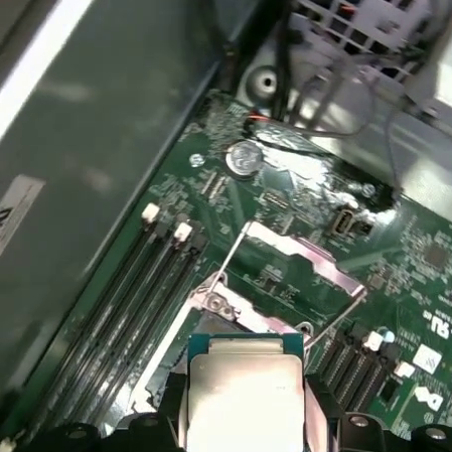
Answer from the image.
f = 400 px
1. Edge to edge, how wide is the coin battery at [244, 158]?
21mm
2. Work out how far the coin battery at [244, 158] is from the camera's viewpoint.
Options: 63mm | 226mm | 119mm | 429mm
226mm
